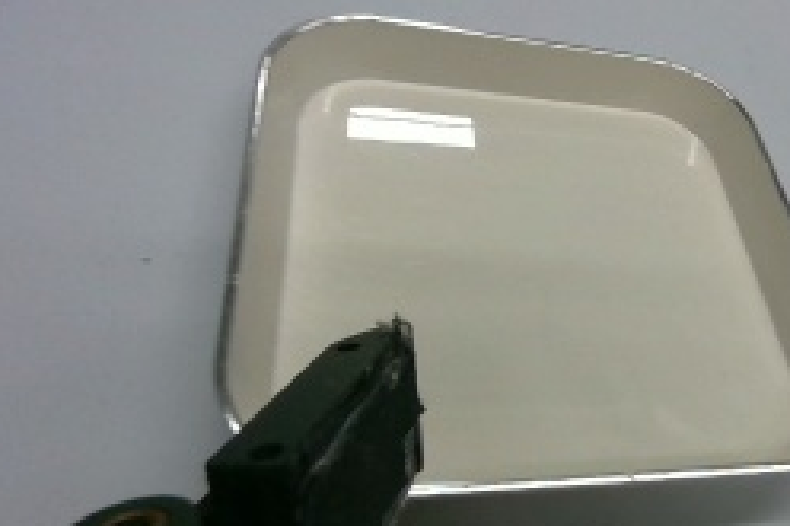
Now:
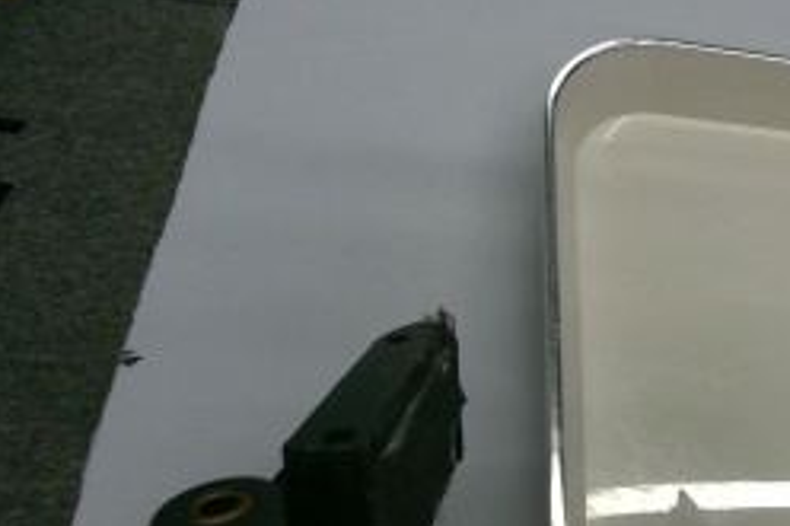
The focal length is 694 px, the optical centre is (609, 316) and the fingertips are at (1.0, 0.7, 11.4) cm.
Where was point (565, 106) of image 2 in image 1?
[275, 77]
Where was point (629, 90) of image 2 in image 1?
[342, 61]
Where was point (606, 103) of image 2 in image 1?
[322, 72]
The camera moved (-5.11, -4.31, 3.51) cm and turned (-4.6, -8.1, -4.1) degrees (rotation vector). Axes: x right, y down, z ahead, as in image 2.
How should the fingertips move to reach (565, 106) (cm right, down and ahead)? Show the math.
Same point in image 1: (275, 77)
Lens distortion: small
With the camera's turn undone = (275, 77) rotated by (4.6, 8.1, 4.1) degrees = (399, 8)
Disparity in x = 399 - 565 = -166 px
Pixels from centre = 399 - 609 = -210 px
Depth = (focal length * move right - pixels from centre * move ahead) / disparity = (694 * (-5.11) - (-210) * 3.51) / (-166) = (-3546.34 - (-737.1)) / (-166) = -2809.24 / (-166) = 16.9 cm
Right of the camera = (x - centre x) * depth / focal length = (565 - 609) * 16.9 / 694 = -1.1 cm
Down from the camera = (y - centre y) * depth / focal length = (106 - 316) * 16.9 / 694 = -5.1 cm
Offset = (right, down, depth) - fingertips = (-1.1, -5.1, 16.9) - (1.0, 0.7, 11.4) = (-2.1, -5.8, 5.5) cm
If I closed now, would that point be between the fingertips? no
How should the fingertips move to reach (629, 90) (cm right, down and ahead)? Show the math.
Same point in image 1: (342, 61)
Lens distortion: small
With the camera's turn undone = (342, 61) rotated by (4.6, 8.1, 4.1) degrees = (463, -7)
Disparity in x = 463 - 629 = -166 px
Pixels from centre = 463 - 609 = -146 px
Depth = (focal length * move right - pixels from centre * move ahead) / disparity = (694 * (-5.11) - (-146) * 3.51) / (-166) = (-3546.34 - (-512.46)) / (-166) = -3033.88 / (-166) = 18.3 cm
Right of the camera = (x - centre x) * depth / focal length = (629 - 609) * 18.3 / 694 = 0.5 cm
Down from the camera = (y - centre y) * depth / focal length = (90 - 316) * 18.3 / 694 = -6.0 cm
Offset = (right, down, depth) - fingertips = (0.5, -6.0, 18.3) - (1.0, 0.7, 11.4) = (-0.5, -6.7, 6.9) cm
If I closed now, would that point be between the fingertips? no
